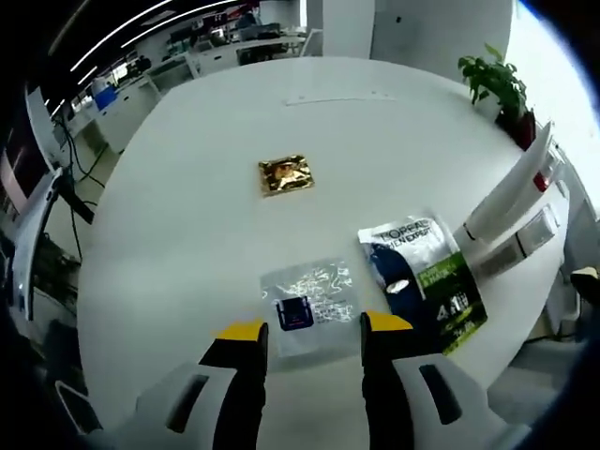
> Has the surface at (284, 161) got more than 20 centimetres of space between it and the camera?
yes
